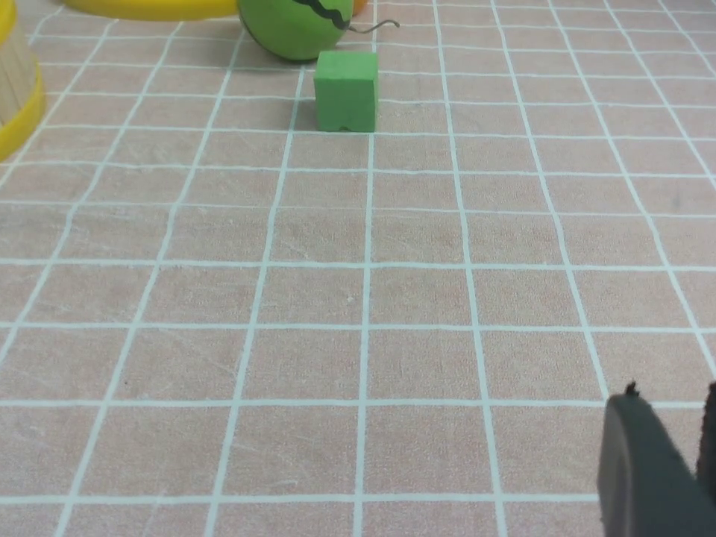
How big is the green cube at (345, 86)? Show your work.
Real span ≈ 4.8 cm
Endpoints: (344, 131), (346, 50)
Span in the image = √((346 - 344)² + (131 - 50)²) = 81 px
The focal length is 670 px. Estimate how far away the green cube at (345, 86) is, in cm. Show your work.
Depth = focal length × real span / span in the image = 670 × 4.8 / 81 = 39.7 cm
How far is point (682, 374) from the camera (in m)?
0.279
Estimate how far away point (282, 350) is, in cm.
28.1
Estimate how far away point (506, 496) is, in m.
0.236
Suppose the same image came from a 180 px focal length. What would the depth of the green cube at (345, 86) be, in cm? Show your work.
Depth = focal length × real span / span in the image = 180 × 4.8 / 81 = 10.7 cm
